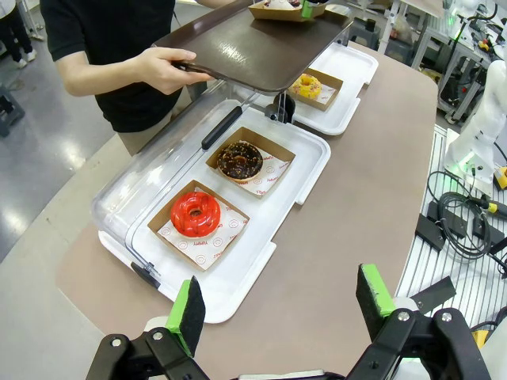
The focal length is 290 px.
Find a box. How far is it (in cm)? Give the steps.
Location: (243, 134)
Endpoints: (222, 143), (281, 178)
Size in pixels = √((281 − 222)² + (178 − 143)²) = 69 px
Actual size ≈ 14.5 cm
Distance = focal length × actual size / size in pixels = 290 × 14.5 / 69 = 60.9 cm
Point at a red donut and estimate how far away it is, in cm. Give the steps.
Location: (194, 211)
Endpoints: (171, 214), (219, 214)
Size in pixels = 219 − 171 = 48 px
Actual size ≈ 8.8 cm
Distance = focal length × actual size / size in pixels = 290 × 8.8 / 48 = 53.2 cm
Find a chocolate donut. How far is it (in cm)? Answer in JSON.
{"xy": [240, 160], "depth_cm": 58.6}
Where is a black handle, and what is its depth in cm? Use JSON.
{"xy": [236, 112], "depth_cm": 42.0}
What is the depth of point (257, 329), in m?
0.445
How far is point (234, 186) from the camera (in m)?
0.578
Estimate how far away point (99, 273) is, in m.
0.479
